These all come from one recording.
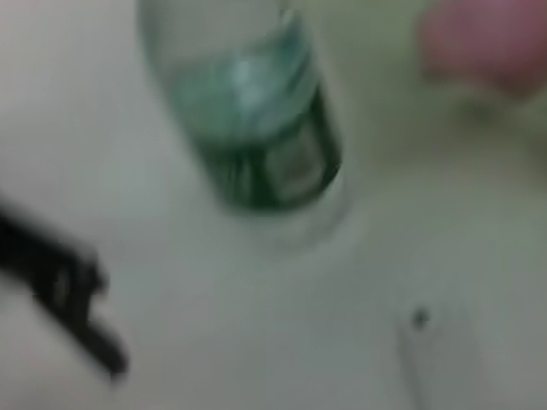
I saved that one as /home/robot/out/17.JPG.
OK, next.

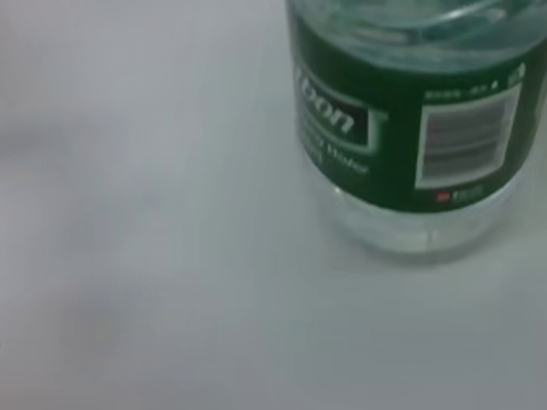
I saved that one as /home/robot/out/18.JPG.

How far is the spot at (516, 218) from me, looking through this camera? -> 252 mm.
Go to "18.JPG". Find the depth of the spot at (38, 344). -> 243 mm.
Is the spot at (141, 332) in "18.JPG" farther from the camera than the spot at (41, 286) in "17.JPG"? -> No.
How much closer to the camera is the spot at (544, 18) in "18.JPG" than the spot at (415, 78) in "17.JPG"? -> 275 mm.
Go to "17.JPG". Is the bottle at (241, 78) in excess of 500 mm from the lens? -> No.
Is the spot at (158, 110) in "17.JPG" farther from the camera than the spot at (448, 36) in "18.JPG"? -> Yes.
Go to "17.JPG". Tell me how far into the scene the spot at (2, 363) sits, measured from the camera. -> 422 mm.
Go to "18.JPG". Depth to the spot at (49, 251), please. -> 256 mm.
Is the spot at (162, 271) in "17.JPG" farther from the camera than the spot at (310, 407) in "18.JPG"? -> Yes.
